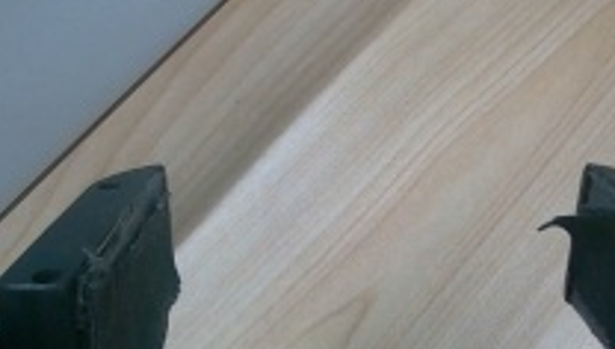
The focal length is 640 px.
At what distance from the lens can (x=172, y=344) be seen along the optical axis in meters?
0.17

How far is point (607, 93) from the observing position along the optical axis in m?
0.20

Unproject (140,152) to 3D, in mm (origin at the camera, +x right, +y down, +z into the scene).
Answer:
(-49, -6, 191)

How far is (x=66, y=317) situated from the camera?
0.07 meters

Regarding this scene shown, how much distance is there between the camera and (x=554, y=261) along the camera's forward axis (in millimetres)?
174

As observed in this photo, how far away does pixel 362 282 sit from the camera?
0.570 feet

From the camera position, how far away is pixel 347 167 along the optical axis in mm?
188

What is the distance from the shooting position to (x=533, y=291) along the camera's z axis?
171mm

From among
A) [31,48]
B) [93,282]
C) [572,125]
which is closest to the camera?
[93,282]

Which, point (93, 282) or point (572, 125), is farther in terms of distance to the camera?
point (572, 125)

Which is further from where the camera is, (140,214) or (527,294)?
(527,294)

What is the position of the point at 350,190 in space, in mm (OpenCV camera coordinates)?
(12, 5, 185)

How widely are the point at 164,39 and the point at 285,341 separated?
0.09 metres

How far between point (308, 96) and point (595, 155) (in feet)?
0.28

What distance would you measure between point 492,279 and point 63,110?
0.12m

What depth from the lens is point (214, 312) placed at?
17.2 centimetres

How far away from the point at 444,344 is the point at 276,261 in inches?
1.99

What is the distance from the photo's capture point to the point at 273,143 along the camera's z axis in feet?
0.63

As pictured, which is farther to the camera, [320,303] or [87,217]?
[320,303]

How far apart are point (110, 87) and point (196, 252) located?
0.175 ft

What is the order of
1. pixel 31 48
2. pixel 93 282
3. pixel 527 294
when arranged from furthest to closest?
pixel 527 294, pixel 31 48, pixel 93 282

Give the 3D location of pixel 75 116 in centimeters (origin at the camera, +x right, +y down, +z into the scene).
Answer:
(-6.4, -1.6, 18.0)

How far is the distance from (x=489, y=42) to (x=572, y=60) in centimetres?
2.6
